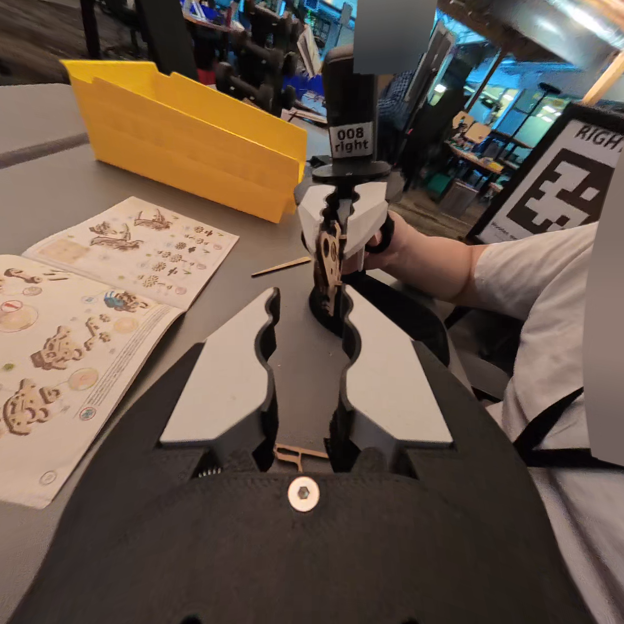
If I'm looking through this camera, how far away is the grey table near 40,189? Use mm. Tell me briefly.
Somewhere near 289 mm.

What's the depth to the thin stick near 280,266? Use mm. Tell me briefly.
The depth is 340 mm.

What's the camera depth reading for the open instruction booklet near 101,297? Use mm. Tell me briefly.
Estimated at 210 mm.

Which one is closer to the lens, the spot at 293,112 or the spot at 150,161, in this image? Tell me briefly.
The spot at 150,161 is nearer the lens.

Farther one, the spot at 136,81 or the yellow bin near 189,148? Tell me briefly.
The spot at 136,81 sits farther back.

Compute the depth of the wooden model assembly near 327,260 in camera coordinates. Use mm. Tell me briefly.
142 mm.

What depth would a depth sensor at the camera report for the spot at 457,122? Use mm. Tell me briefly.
That's 4071 mm.

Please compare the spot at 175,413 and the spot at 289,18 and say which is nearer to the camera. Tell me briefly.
The nearer one is the spot at 175,413.

